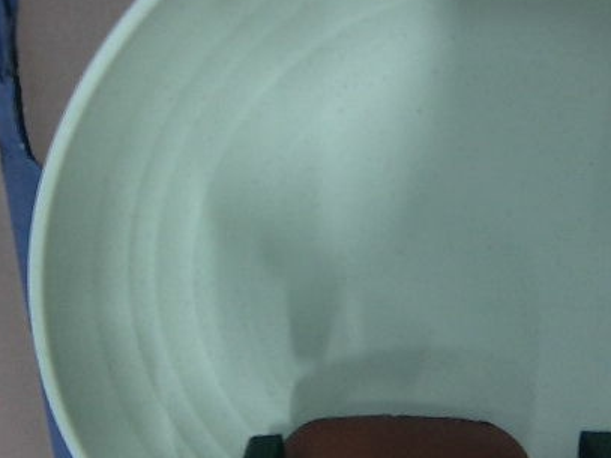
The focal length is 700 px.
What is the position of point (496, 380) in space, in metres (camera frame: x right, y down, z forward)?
(0.048, 0.038, 0.173)

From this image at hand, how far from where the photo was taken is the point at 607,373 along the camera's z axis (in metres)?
0.169

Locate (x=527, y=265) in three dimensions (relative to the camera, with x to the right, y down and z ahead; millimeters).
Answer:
(53, 9, 161)

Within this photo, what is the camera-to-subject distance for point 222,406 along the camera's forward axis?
177mm

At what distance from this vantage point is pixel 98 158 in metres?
0.142

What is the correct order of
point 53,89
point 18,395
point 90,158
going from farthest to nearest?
point 18,395 → point 53,89 → point 90,158

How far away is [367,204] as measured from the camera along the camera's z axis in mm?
159

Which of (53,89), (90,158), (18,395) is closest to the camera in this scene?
(90,158)

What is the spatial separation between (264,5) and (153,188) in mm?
46

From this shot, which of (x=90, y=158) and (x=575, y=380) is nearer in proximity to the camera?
(x=90, y=158)

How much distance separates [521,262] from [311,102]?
2.43 inches

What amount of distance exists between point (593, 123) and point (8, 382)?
159 millimetres

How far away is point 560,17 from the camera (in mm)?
139

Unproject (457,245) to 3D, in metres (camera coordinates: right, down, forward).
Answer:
(0.036, 0.004, 0.161)

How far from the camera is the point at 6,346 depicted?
0.611ft

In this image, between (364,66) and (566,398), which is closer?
(364,66)

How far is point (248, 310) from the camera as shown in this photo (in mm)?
170

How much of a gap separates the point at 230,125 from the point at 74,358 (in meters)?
0.060

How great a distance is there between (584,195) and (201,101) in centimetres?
8.7

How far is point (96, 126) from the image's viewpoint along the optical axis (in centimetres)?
13.7

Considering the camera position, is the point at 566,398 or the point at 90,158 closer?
the point at 90,158

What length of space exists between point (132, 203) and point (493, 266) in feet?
0.271

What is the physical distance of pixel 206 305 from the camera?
0.168m
